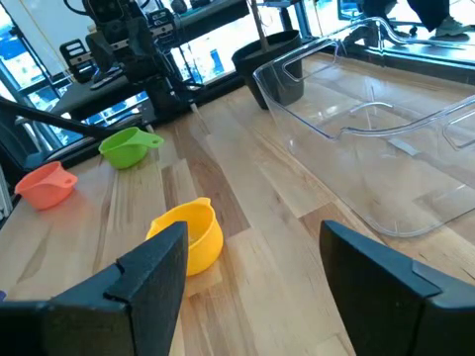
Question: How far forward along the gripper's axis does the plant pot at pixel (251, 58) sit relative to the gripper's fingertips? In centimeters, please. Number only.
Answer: 44

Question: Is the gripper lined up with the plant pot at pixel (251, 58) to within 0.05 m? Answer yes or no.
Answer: no

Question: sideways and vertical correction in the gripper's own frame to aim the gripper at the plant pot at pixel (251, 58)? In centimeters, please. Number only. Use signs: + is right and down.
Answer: 3, -6

